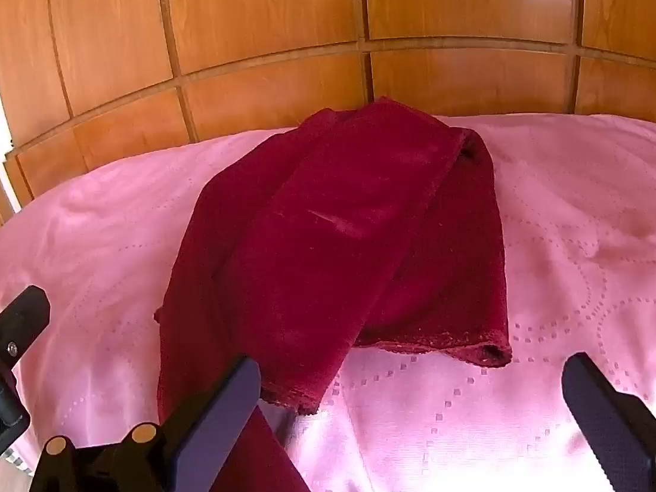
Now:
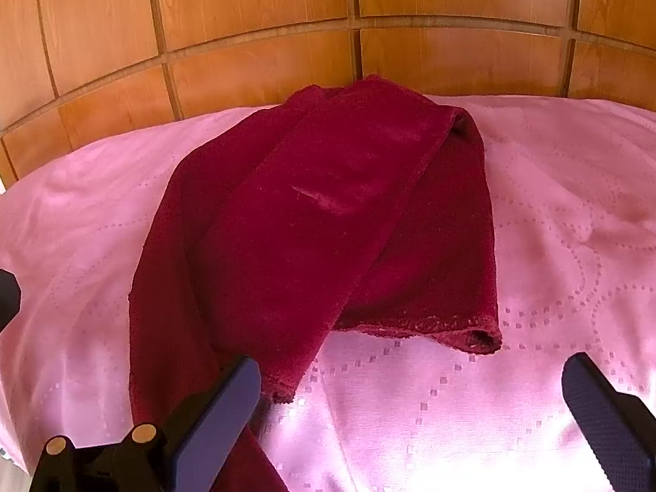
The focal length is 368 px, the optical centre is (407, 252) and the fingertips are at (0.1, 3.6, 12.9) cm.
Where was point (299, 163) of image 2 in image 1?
[316, 188]
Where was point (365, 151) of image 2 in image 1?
[378, 174]
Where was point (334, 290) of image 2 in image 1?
[353, 309]
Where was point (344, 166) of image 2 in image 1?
[359, 190]
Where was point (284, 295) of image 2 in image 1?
[307, 314]
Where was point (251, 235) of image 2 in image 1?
[274, 257]
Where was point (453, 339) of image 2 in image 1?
[466, 354]
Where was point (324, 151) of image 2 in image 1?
[340, 175]
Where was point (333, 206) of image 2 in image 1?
[349, 229]
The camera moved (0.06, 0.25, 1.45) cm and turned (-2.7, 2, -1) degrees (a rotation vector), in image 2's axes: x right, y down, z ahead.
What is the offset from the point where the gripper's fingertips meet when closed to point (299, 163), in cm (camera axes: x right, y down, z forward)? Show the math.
Match in image 1: (316, 188)
Lens distortion: small
Corrected for the turn = (316, 188) rotated by (2.7, -2, 1) degrees = (303, 168)
Shift in y = 168 − 163 = 5 px, too small to triangulate
Estimated depth ≈ 29.1 cm
Right of the camera ≈ -9.0 cm
Down from the camera ≈ -7.4 cm
From the fingertips = (right, down, depth) − fingertips = (-9.0, -7.4, 29.1) − (0.1, 3.6, 12.9) = (-9.1, -11.0, 16.2) cm
Between the fingers? no
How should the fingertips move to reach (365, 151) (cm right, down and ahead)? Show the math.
Match in image 1: (378, 174)
Lens distortion: small
Corrected for the turn = (378, 174) rotated by (2.7, -2, 1) degrees = (366, 155)
Shift in y = 155 − 151 = 4 px, too small to triangulate
Estimated depth ≈ 33.6 cm
Right of the camera ≈ -3.9 cm
Down from the camera ≈ -9.5 cm
From the fingertips = (right, down, depth) − fingertips = (-3.9, -9.5, 33.6) − (0.1, 3.6, 12.9) = (-4.0, -13.1, 20.7) cm
Between the fingers? no
